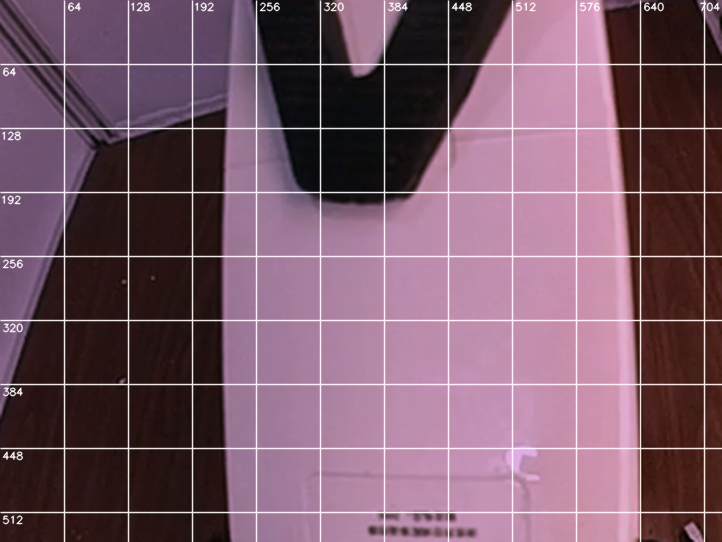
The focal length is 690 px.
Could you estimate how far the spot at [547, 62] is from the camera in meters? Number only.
0.081
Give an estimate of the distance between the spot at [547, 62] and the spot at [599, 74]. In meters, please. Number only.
0.007
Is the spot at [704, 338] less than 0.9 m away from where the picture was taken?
yes
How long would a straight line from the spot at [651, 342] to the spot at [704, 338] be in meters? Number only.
0.034
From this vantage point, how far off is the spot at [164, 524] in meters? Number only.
0.475
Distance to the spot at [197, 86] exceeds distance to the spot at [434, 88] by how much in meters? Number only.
0.707
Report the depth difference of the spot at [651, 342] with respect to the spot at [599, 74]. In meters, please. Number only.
0.328
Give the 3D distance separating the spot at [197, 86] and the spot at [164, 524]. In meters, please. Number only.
0.510
